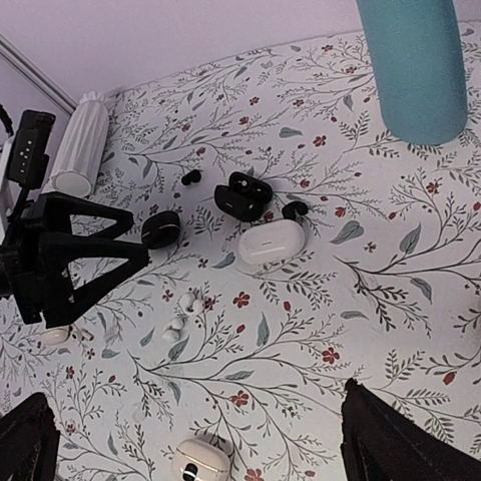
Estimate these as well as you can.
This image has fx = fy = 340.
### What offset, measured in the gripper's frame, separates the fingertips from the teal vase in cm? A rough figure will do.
right 17, up 15, forward 18

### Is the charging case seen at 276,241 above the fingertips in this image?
yes

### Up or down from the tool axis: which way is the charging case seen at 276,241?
down

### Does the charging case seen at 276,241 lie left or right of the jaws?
right

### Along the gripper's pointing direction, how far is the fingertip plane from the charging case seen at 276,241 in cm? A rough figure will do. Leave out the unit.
22

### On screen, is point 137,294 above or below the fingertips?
above

